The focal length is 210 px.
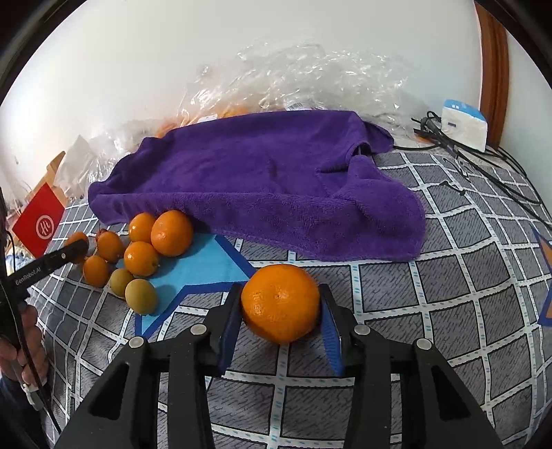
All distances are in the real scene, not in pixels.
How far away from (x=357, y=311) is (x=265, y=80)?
0.412m

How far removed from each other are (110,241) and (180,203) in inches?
3.81

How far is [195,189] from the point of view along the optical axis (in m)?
0.225

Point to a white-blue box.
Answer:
(464, 126)

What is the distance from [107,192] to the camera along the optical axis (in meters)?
0.225

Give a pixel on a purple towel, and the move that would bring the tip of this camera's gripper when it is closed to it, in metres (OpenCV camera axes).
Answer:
[276, 180], offset (-0.005, -0.091, 0.079)

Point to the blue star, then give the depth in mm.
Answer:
(204, 266), 157 mm

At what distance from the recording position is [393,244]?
5.00 inches

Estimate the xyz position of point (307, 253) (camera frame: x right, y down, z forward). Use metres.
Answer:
(0.019, 0.013, 0.146)

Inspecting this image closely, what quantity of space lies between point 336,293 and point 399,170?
0.156 metres

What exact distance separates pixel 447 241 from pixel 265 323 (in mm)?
146

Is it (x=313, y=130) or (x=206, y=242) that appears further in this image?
(x=313, y=130)

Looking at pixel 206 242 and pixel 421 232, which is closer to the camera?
pixel 421 232

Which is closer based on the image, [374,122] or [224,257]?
[224,257]

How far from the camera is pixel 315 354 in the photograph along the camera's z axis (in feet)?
0.332

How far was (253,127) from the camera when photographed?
0.972 ft

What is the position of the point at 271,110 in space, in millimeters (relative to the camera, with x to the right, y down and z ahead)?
(-14, -201, 303)

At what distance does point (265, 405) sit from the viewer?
0.276ft

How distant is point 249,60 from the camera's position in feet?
1.038

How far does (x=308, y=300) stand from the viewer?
97 millimetres
